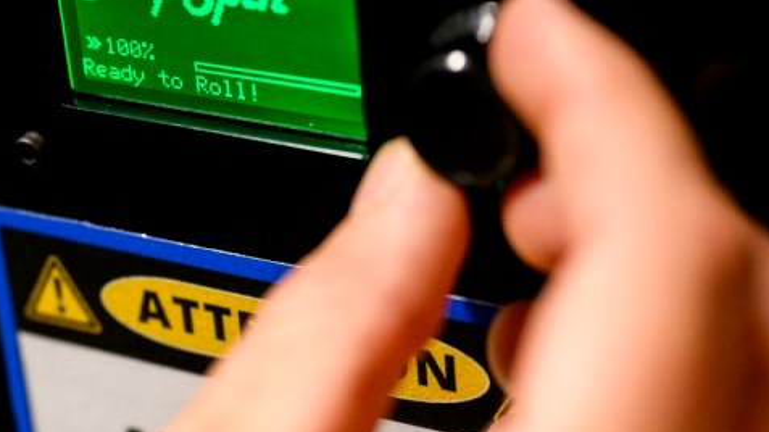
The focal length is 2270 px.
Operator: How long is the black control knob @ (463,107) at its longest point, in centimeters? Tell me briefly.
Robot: Roughly 2.3 centimetres at its longest.
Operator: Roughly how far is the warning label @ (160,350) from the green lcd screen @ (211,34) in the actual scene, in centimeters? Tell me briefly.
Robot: Looks like 6.6 centimetres.
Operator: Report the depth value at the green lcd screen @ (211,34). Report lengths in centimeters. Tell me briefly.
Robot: Its depth is about 34.4 centimetres.
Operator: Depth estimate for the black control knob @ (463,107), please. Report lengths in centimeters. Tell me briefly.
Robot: 31.1 centimetres, roughly.
